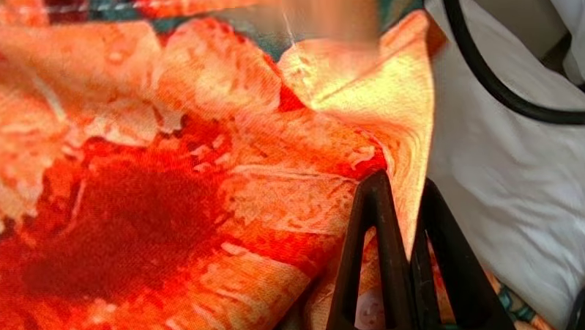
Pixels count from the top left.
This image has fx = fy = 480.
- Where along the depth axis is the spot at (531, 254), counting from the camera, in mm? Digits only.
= 400
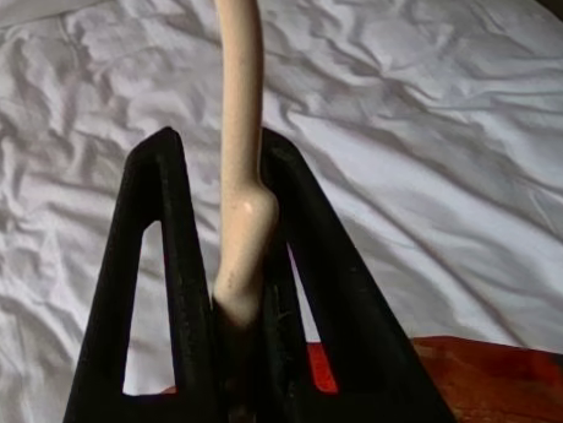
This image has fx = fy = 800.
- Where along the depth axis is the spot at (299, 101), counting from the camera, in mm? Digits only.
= 712
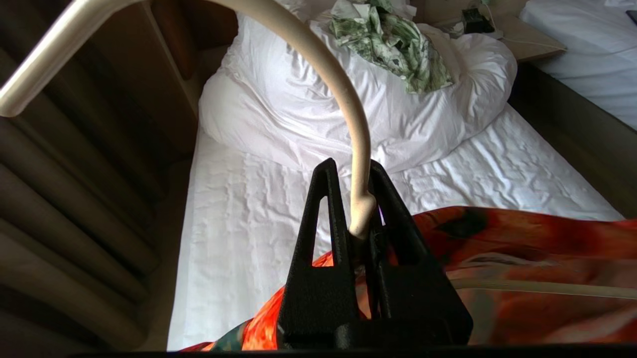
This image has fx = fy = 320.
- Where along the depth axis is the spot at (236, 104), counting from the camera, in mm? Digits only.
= 1109
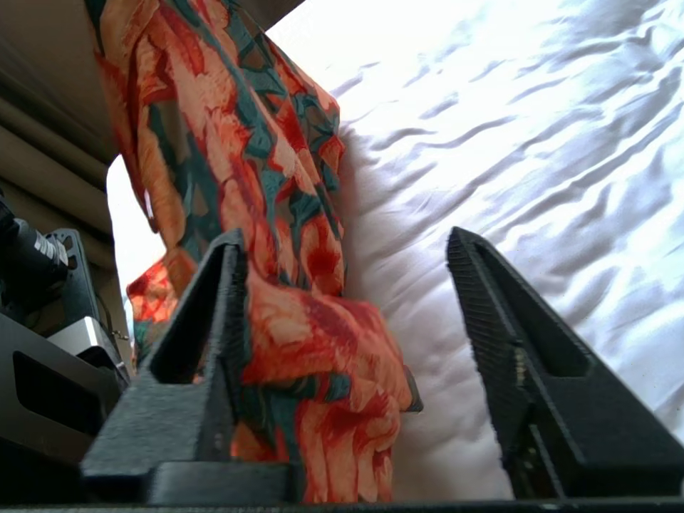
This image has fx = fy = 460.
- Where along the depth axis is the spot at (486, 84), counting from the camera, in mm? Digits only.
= 545
